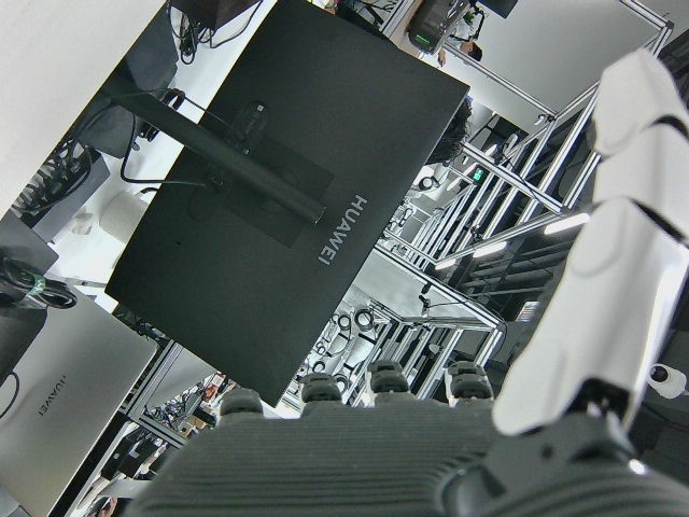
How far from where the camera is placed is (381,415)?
9.5 cm

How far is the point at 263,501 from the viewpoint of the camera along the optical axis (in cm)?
7.9

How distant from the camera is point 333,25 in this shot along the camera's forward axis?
2.387ft

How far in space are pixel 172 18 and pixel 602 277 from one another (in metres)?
0.767

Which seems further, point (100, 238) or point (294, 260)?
point (100, 238)

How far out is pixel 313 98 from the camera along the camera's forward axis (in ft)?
2.352

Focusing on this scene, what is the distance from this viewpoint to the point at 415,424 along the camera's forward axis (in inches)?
3.65

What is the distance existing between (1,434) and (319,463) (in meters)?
0.947

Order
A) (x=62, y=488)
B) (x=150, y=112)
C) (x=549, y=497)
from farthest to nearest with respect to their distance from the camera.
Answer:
(x=62, y=488) → (x=150, y=112) → (x=549, y=497)

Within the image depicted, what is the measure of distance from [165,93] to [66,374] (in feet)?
1.577

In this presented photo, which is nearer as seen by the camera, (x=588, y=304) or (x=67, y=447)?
(x=588, y=304)

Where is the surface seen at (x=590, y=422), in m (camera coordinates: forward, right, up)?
(0.070, 0.034, -0.022)

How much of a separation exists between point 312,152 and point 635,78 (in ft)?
2.058

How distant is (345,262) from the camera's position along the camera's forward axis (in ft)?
2.290

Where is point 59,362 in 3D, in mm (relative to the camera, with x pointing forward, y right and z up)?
(813, -467, -164)

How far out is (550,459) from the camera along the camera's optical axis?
0.070m

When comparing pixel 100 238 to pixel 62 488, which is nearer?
pixel 62 488

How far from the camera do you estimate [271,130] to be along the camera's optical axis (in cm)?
71.9

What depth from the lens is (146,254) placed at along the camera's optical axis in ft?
2.425

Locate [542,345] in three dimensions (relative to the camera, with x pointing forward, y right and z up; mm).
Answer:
(80, 32, -13)

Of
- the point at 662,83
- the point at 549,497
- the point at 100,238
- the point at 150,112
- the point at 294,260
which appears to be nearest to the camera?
the point at 549,497

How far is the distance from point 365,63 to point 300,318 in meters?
0.376

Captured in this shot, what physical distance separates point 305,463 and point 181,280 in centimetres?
68.3
